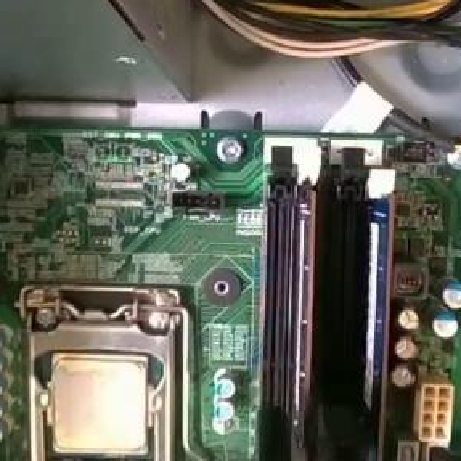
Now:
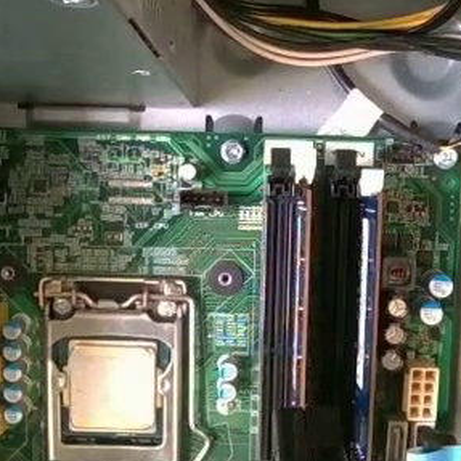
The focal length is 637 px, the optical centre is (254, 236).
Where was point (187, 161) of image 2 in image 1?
[180, 160]
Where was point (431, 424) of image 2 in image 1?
[444, 445]
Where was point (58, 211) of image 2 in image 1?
[41, 214]
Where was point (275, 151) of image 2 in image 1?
[276, 150]
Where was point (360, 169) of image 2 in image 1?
[368, 169]
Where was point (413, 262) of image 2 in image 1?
[425, 270]
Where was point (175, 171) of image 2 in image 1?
[168, 171]
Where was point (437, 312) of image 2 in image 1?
[452, 323]
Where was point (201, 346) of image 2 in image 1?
[196, 360]
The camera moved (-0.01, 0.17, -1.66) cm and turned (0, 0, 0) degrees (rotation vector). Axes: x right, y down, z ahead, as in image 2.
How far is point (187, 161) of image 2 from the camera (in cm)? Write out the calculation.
Match in image 1: (180, 160)
Lens distortion: small
Corrected for the turn = (180, 160) rotated by (0, 0, 0) degrees = (180, 160)
Disparity in x = 180 − 187 = -7 px, too small to triangulate
Estimated depth ≈ 21.6 cm
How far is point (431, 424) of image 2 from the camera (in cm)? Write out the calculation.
Match in image 1: (444, 445)
Lens distortion: small
Corrected for the turn = (444, 445) rotated by (0, 0, 0) degrees = (444, 445)
Disparity in y = 445 − 424 = 21 px
Pixels from centre = 445 − 236 = 209 px
Depth = (focal length × move down − pixels from centre × move ahead) ÷ disparity = (637 × 0.17 − 209 × (-1.66)) ÷ 21 = (108.29 − (-346.94)) ÷ 21 = 455.23 ÷ 21 = 21.7 cm
